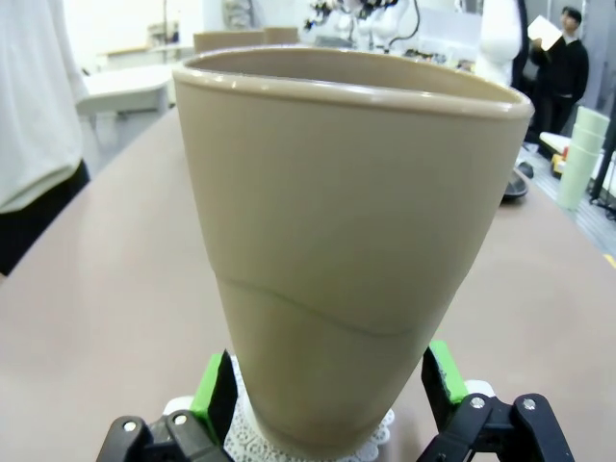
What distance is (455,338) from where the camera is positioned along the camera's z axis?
20.9 cm

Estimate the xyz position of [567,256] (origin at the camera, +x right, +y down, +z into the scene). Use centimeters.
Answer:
(26.4, 2.0, 28.8)

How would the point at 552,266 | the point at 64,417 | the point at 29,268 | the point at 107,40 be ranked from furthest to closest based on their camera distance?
the point at 107,40, the point at 552,266, the point at 29,268, the point at 64,417

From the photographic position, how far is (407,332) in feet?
0.254

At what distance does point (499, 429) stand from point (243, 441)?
0.118 metres

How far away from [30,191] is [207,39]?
1.151ft

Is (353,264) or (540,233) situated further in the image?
(540,233)

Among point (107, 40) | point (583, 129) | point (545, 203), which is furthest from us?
point (107, 40)

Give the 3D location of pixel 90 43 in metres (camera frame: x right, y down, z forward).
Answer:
(-3.037, -2.701, 3.707)

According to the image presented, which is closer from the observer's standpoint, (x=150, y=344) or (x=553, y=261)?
(x=150, y=344)

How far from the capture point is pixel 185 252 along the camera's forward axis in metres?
0.269

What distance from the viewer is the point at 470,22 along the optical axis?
6.015 ft

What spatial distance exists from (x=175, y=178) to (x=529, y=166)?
82.2 centimetres

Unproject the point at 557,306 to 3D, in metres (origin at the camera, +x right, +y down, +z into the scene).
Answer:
(0.204, 0.057, 0.231)

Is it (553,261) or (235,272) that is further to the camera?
(553,261)

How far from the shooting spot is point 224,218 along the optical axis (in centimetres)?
6.6

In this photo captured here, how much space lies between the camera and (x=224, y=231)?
0.068 metres

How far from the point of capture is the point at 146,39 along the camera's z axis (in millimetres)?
3972

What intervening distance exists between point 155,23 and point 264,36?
4867mm

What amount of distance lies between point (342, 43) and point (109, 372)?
252.7cm

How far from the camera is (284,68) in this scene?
99 millimetres

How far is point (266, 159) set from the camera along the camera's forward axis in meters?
0.056

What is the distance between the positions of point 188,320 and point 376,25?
2.293 m
